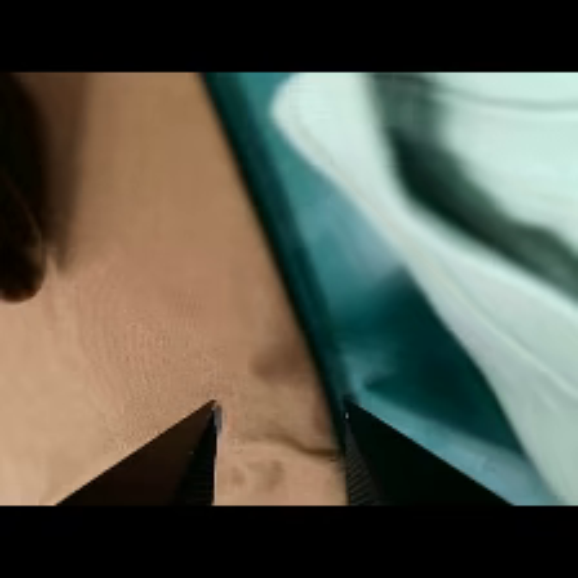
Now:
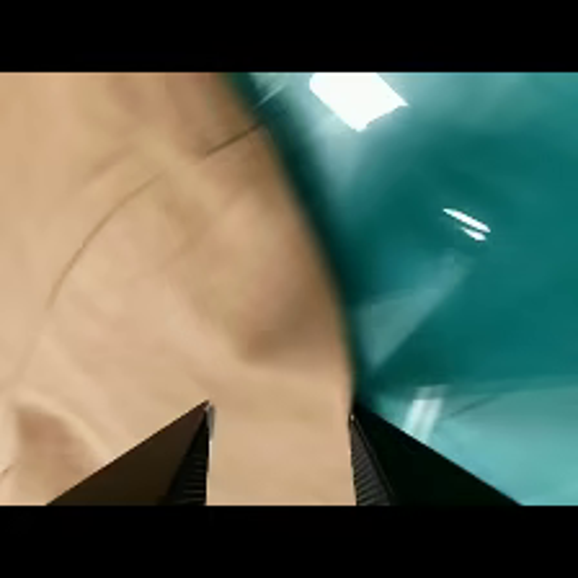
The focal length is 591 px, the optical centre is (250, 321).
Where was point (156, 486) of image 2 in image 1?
on the gripper
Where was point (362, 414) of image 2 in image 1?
on the gripper
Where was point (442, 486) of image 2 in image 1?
on the gripper
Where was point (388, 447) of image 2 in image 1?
on the gripper
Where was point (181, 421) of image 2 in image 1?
on the gripper
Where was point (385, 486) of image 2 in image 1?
on the gripper
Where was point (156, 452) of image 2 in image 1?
on the gripper
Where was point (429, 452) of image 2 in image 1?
on the gripper
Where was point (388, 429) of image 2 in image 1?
on the gripper
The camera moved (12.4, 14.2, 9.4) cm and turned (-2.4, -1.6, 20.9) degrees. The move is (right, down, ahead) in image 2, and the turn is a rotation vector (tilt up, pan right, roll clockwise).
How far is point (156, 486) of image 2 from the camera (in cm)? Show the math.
Same point in image 1: it moves with the camera, so can't triangulate
Depth ≈ 13.8 cm
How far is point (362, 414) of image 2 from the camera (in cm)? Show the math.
Same point in image 1: it moves with the camera, so can't triangulate
Depth ≈ 18.1 cm
